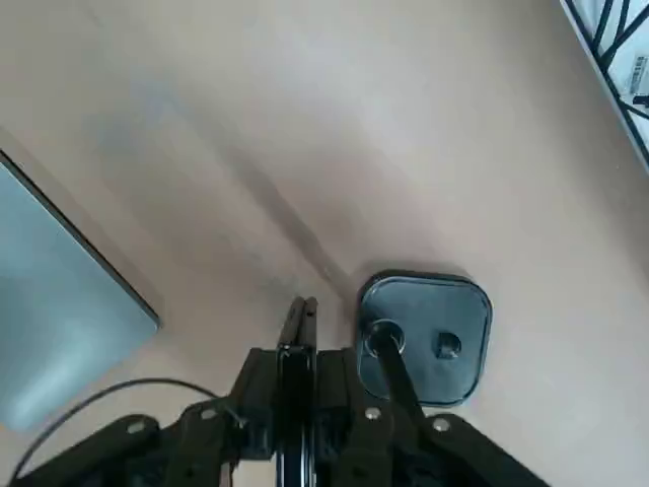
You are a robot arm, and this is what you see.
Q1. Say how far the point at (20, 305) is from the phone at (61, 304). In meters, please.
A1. 0.040

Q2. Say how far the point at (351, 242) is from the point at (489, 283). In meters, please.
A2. 0.134

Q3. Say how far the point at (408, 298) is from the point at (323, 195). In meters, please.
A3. 0.119

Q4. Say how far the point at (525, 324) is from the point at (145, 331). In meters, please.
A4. 0.363

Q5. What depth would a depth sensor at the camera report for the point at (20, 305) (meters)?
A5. 0.369

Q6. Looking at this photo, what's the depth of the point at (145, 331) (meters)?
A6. 0.373

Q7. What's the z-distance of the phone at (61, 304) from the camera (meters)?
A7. 0.367

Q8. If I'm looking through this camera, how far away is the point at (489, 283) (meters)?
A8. 0.362

